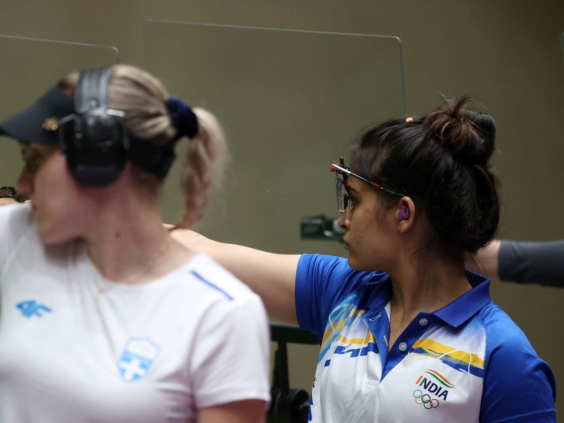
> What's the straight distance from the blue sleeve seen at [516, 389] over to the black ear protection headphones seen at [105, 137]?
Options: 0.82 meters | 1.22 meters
0.82 meters
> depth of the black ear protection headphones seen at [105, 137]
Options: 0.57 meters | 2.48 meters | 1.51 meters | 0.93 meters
1.51 meters
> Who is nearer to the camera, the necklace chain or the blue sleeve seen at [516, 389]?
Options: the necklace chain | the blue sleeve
the necklace chain
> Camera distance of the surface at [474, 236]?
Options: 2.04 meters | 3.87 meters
2.04 meters
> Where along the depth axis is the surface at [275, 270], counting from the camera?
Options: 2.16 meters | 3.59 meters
2.16 meters
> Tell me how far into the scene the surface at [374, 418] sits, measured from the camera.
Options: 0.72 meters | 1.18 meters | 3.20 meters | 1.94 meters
1.94 meters
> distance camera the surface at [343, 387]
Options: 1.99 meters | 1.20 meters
1.99 meters
